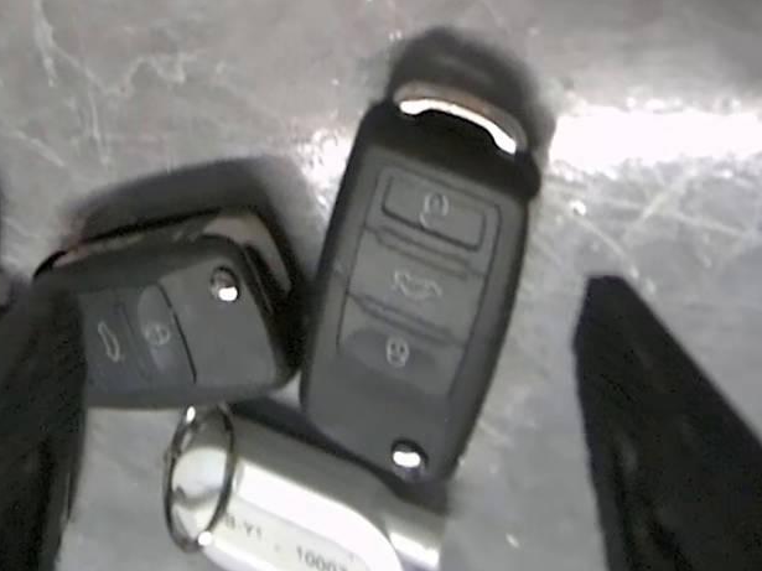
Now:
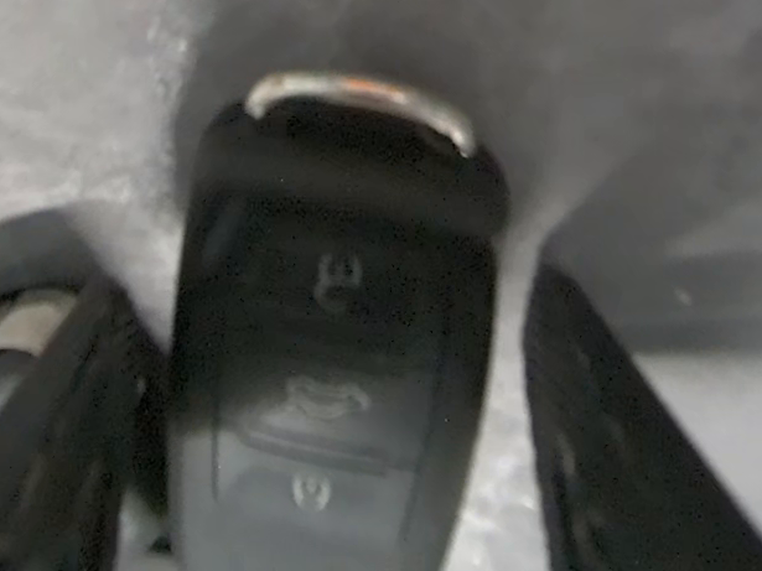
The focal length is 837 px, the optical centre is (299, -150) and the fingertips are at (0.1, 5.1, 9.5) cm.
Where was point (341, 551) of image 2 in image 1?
[409, 403]
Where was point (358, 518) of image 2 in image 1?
[424, 377]
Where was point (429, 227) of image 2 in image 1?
[491, 190]
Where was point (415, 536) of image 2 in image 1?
[457, 399]
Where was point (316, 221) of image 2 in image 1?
[424, 176]
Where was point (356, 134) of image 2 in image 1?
[455, 129]
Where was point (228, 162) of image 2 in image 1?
[373, 135]
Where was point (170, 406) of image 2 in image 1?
[312, 292]
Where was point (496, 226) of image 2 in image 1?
[531, 196]
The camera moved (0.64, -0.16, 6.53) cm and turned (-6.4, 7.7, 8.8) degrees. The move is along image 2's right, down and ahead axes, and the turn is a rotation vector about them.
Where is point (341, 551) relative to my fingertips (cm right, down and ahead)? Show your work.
Same point in image 1: (409, 403)
Lens distortion: small
Corrected for the turn = (409, 403) rotated by (6.4, -7.7, -8.8) degrees = (363, 258)
Disparity in y = 258 - 551 = -293 px
Pixels from centre = 258 - (-150) = 408 px
Depth = (focal length × move down - pixels from centre × move ahead) / disparity = (837 × (-0.16) - 408 × 6.53) / (-293) = (-133.92 - 2664.24) / (-293) = -2798.16 / (-293) = 9.6 cm
Right of the camera ≈ 0.5 cm
Down from the camera ≈ 7.6 cm
Offset = (right, down, depth) - fingertips = (0.5, 7.6, 9.6) - (0.1, 5.1, 9.5) = (0.4, 2.5, 0.1) cm
Between the fingers? no
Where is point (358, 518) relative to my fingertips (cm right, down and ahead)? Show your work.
Same point in image 1: (424, 377)
Lens distortion: small
Corrected for the turn = (424, 377) rotated by (6.4, -7.7, -8.8) degrees = (373, 233)
Disparity in y = 233 - 518 = -285 px
Pixels from centre = 233 - (-150) = 383 px
Depth = (focal length × move down - pixels from centre × move ahead) / disparity = (837 × (-0.16) - 383 × 6.53) / (-285) = (-133.92 - 2500.99) / (-285) = -2634.91 / (-285) = 9.2 cm
Right of the camera ≈ 0.6 cm
Down from the camera ≈ 6.9 cm
Offset = (right, down, depth) - fingertips = (0.6, 6.9, 9.2) - (0.1, 5.1, 9.5) = (0.5, 1.8, -0.3) cm
Between the fingers? maybe
